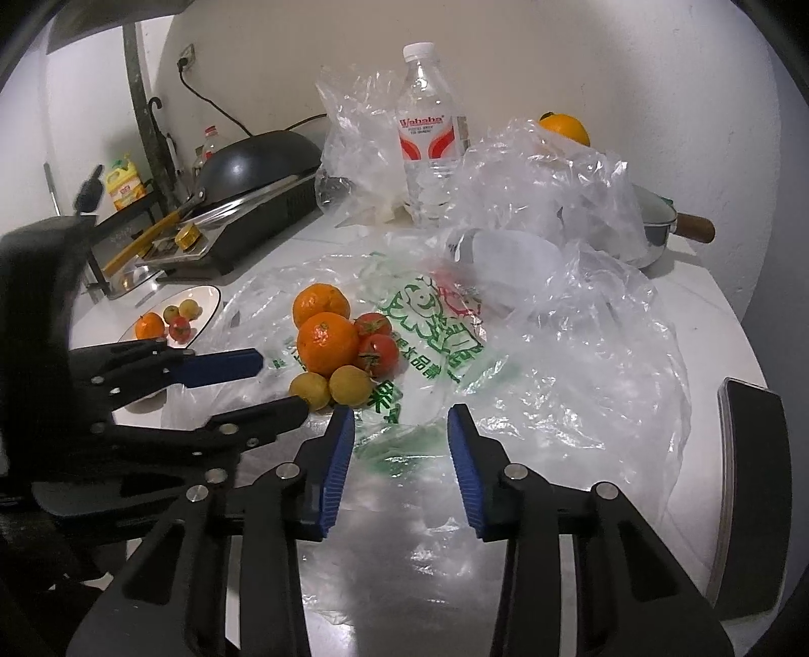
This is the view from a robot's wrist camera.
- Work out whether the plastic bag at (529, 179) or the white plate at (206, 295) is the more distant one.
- Ranking the plastic bag at (529, 179) and the white plate at (206, 295) by depth, the farther comes out as the white plate.
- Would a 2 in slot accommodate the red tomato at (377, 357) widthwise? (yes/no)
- yes
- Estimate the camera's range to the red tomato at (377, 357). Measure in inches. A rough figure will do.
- The camera's distance to the red tomato at (377, 357) comes out to 8 in.
